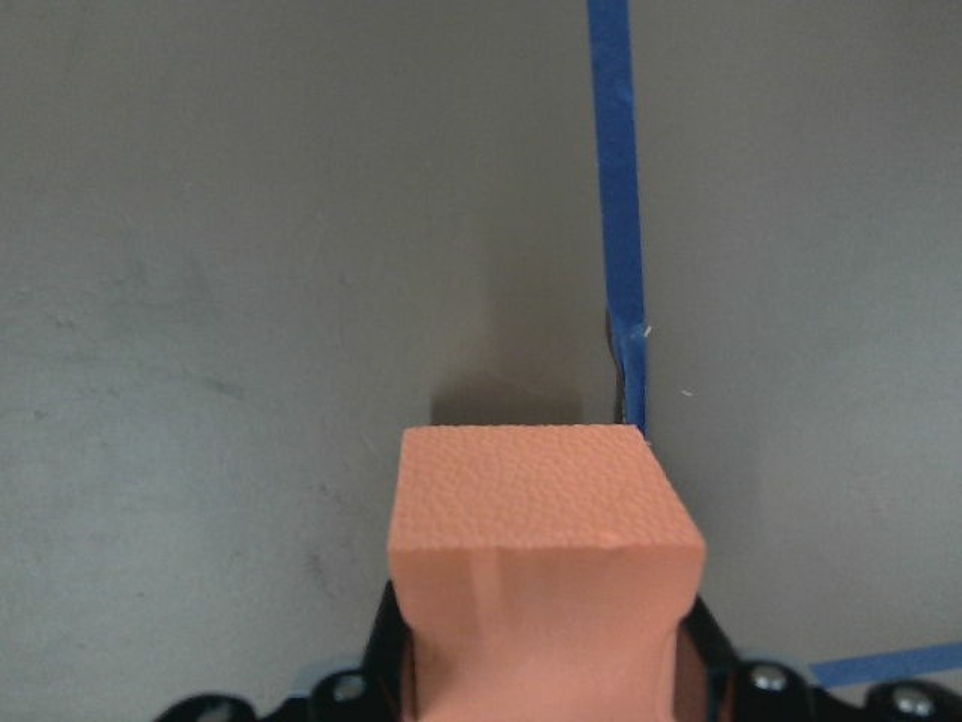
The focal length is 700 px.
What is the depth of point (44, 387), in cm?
18.1
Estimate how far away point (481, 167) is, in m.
0.174
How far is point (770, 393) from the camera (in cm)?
19.3
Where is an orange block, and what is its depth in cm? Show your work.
Pixel: (546, 549)
Endpoints: (391, 573), (699, 573)
Size in pixels = 699 - 391 = 308 px
Real size ≈ 6.3 cm
Depth = focal length × real size / size in pixels = 700 × 6.3 / 308 = 14.3 cm
